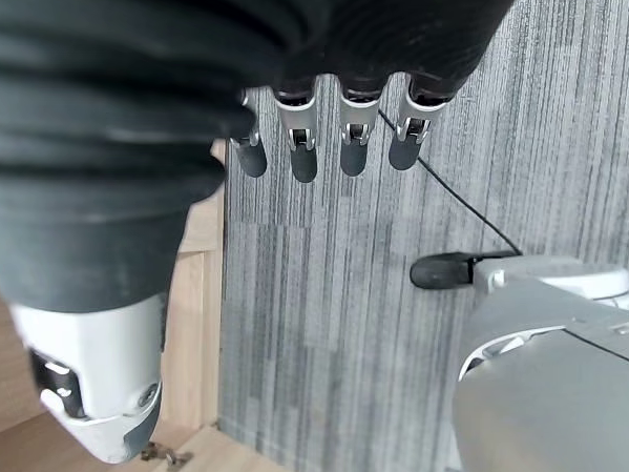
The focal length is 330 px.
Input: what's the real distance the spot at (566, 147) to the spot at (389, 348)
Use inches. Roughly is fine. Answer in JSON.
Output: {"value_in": 17}
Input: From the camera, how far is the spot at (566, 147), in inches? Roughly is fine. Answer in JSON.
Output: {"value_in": 21}
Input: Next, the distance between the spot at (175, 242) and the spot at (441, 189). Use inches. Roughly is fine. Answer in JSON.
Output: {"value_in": 22}
